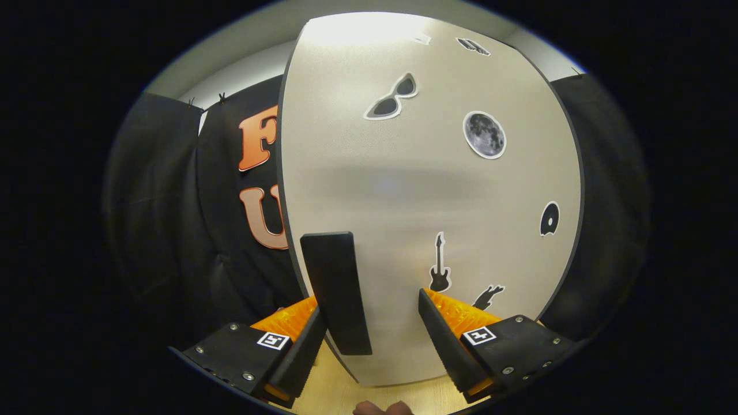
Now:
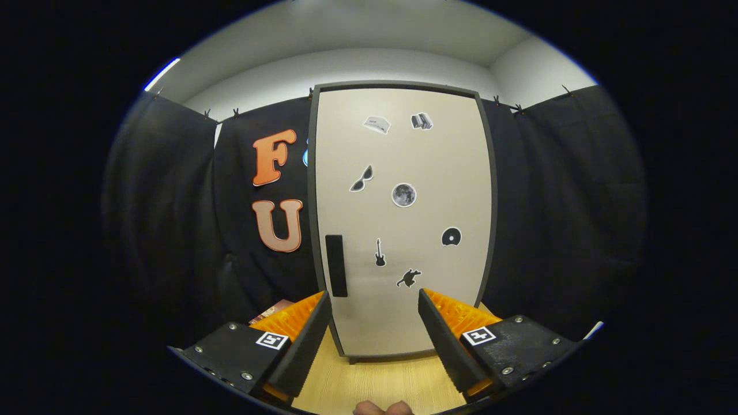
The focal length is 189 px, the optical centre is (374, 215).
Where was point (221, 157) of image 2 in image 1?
[206, 144]
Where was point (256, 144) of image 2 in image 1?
[242, 124]
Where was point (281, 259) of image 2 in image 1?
[277, 258]
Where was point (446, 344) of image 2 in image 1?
on the gripper
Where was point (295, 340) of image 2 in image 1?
on the gripper
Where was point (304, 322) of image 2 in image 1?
on the gripper
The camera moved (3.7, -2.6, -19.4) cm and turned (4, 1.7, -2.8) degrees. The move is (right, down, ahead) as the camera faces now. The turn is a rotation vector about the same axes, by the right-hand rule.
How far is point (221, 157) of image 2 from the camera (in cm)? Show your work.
Match in image 1: (206, 144)
Lens distortion: too large to triangulate
Estimated depth ≈ 85.9 cm
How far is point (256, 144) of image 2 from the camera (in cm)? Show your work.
Match in image 1: (242, 124)
Lens distortion: too large to triangulate
Estimated depth ≈ 86.6 cm
